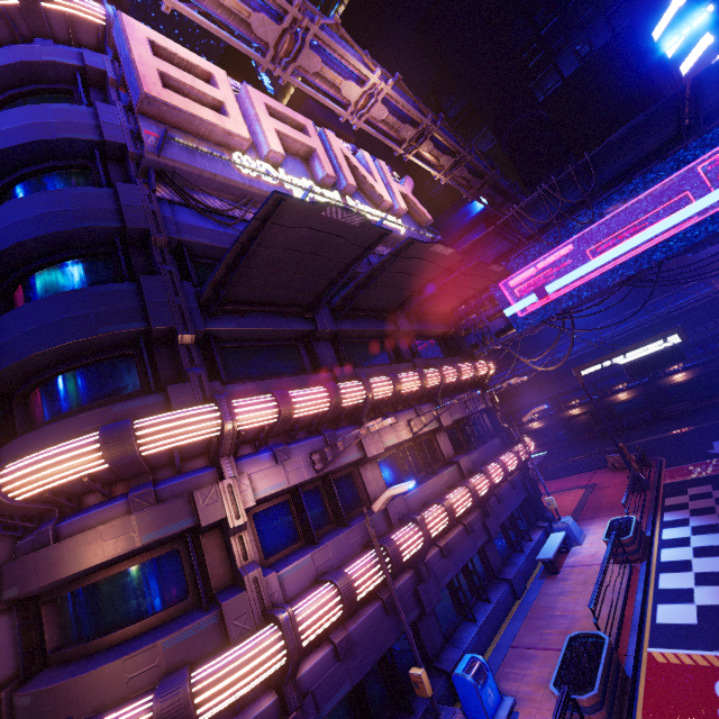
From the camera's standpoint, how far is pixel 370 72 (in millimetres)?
17438

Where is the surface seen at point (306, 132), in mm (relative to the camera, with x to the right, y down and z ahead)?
(-2281, -9725, 15367)

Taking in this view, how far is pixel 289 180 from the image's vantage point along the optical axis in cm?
1380

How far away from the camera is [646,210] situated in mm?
18703

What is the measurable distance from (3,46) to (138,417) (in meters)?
12.6

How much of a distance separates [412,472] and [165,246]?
11336 mm

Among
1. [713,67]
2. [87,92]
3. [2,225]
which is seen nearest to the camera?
[2,225]

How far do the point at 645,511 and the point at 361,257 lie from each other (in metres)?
17.6

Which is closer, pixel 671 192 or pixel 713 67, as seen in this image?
pixel 713 67

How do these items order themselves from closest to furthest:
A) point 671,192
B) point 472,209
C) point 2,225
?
point 2,225, point 671,192, point 472,209

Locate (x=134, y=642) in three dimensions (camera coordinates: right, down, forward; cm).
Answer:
(-430, 540, 687)

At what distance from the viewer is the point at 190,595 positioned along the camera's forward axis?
7484 millimetres

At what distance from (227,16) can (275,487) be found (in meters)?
17.4

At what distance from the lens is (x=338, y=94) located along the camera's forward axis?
1848 centimetres

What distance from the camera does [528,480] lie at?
18.4 meters

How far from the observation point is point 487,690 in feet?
29.8

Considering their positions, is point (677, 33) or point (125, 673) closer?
point (125, 673)

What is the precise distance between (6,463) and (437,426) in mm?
13140

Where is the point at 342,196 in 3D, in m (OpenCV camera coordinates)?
(-0.79, -7.39, 16.25)

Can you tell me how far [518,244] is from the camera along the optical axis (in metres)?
22.6

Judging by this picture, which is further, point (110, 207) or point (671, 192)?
point (671, 192)

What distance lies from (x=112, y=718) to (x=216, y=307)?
825cm

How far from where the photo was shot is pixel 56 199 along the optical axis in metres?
9.12
